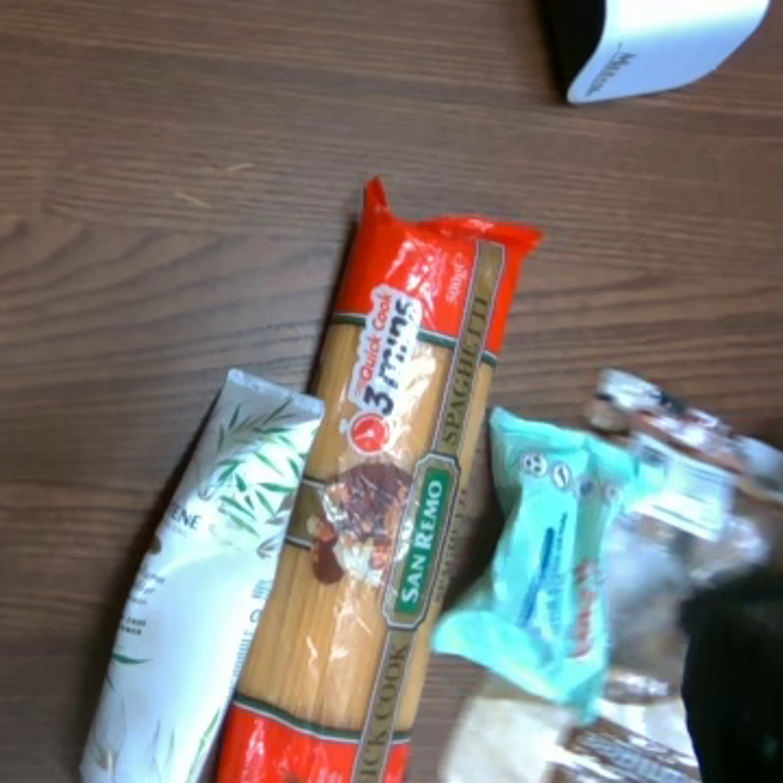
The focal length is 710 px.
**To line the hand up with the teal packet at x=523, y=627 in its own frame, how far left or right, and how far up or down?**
It's 9.9 cm to the right and 15.7 cm down.

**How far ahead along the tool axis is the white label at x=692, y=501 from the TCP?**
Roughly 21.9 cm.

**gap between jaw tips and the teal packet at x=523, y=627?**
Around 24.7 cm, I'd say.

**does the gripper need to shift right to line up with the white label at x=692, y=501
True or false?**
true

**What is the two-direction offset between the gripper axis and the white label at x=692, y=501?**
The sideways and vertical offset from the gripper's axis to the white label at x=692, y=501 is 19.5 cm to the right and 12.9 cm down.

